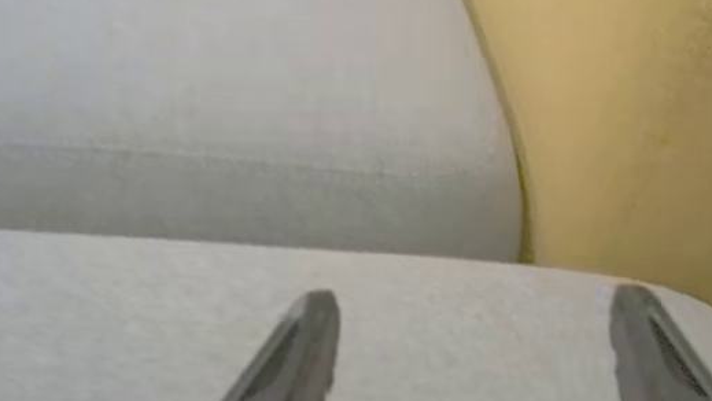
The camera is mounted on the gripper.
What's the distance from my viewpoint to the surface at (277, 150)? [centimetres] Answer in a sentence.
Looking through the camera, the surface at (277, 150) is about 44.0cm away.
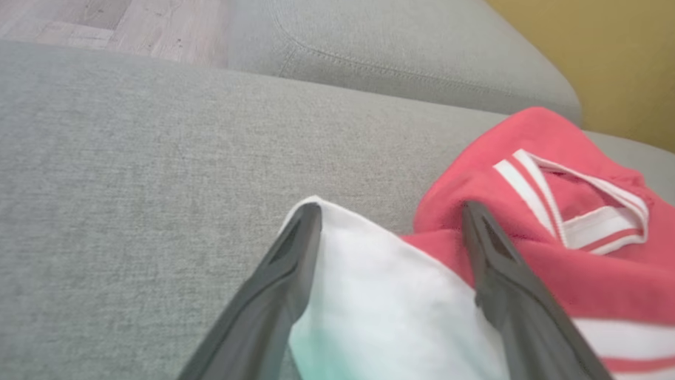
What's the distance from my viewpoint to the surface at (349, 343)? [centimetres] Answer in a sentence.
Looking through the camera, the surface at (349, 343) is about 9.1cm away.
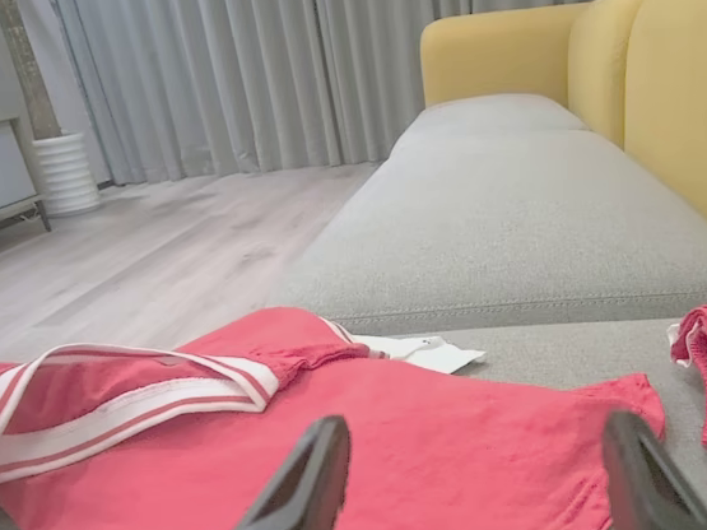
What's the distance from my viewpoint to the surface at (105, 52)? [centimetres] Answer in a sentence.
Looking through the camera, the surface at (105, 52) is about 406.0cm away.
